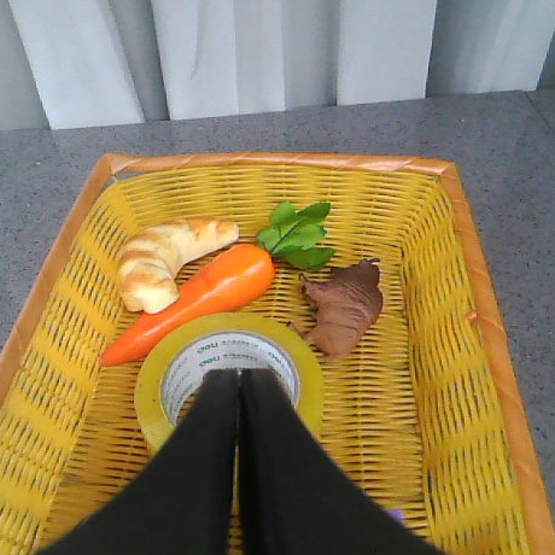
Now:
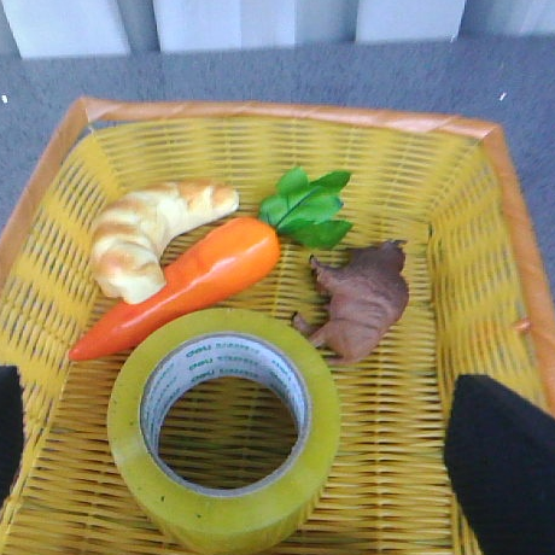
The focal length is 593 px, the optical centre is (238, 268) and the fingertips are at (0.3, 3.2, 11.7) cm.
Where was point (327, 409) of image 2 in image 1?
[313, 383]
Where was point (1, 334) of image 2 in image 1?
[46, 338]
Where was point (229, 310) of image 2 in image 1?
[232, 314]
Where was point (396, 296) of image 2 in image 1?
[372, 302]
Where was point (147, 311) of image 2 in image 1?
[165, 322]
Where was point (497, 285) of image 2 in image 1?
[453, 287]
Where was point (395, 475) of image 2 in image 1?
[375, 448]
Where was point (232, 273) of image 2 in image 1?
[235, 288]
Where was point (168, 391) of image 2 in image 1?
[183, 384]
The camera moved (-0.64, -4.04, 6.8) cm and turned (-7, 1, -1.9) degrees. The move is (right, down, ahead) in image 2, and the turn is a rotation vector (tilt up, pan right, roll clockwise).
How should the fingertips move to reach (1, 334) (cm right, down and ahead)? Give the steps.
Match in image 1: (46, 338)
Lens distortion: small
With the camera's turn undone = (46, 338) rotated by (7, -1, 1.9) degrees = (35, 259)
Shift in y = 259 - 334 = -75 px
Pixels from centre = 259 - 268 = -9 px
Depth = (focal length * move down - pixels from centre * move ahead) / shift = (593 * (-4.04) - (-9) * 6.8) / (-75) = (-2395.72 - (-61.2)) / (-75) = -2334.52 / (-75) = 31.1 cm
Right of the camera = (x - centre x) * depth / focal length = (1 - 238) * 31.1 / 593 = -12.4 cm
Down from the camera = (y - centre y) * depth / focal length = (334 - 268) * 31.1 / 593 = 3.5 cm
Offset = (right, down, depth) - fingertips = (-12.4, 3.5, 31.1) - (0.3, 3.2, 11.7) = (-12.7, 0.3, 19.4) cm
Between the fingers? no
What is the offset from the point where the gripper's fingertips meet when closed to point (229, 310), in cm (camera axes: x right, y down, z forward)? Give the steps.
Match in image 1: (232, 314)
Lens distortion: small
With the camera's turn undone = (232, 314) rotated by (7, -1, 1.9) degrees = (221, 241)
Shift in y = 241 - 310 = -69 px
Pixels from centre = 241 - 268 = -27 px
Depth = (focal length * move down - pixels from centre * move ahead) / shift = (593 * (-4.04) - (-27) * 6.8) / (-69) = (-2395.72 - (-183.6)) / (-69) = -2212.12 / (-69) = 32.1 cm
Right of the camera = (x - centre x) * depth / focal length = (229 - 238) * 32.1 / 593 = -0.5 cm
Down from the camera = (y - centre y) * depth / focal length = (310 - 268) * 32.1 / 593 = 2.3 cm
Offset = (right, down, depth) - fingertips = (-0.5, 2.3, 32.1) - (0.3, 3.2, 11.7) = (-0.8, -0.9, 20.4) cm
Between the fingers? no
